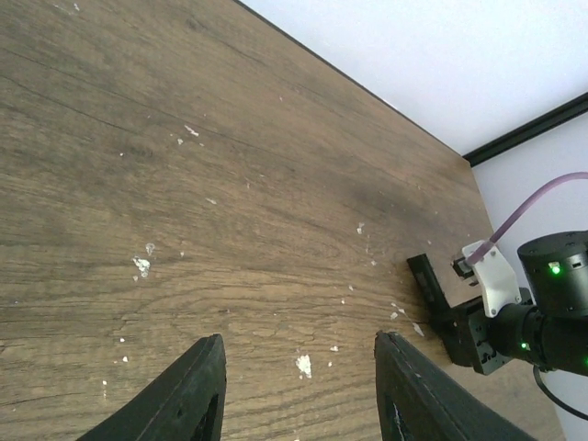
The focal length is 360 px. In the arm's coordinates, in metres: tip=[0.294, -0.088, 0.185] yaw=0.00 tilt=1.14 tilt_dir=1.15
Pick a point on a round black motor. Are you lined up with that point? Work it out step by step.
Round black motor: at (554, 259)
Spot straight below the gripper: (103, 401)
Error right in the image ~ 0.275 m
Error up in the image ~ 0.108 m
Image right, in the arm's axes = (cos(yaw), sin(yaw)) = (cos(0.00), sin(0.00)) = (1.000, 0.000)
Image up, in the arm's axes = (-sin(yaw), cos(yaw)) = (0.000, 1.000)
Move = error right * image right + error up * image up = 0.275 * (1.000, 0.000) + 0.108 * (0.000, 1.000) = (0.275, 0.108) m
Target = tip + move = (0.294, -0.088) + (0.275, 0.108) = (0.569, 0.020) m
Distance to move = sqrt(0.275**2 + 0.108**2) = 0.295 m
Lined up (within 0.02 m)? 0.295 >= 0.02, so no
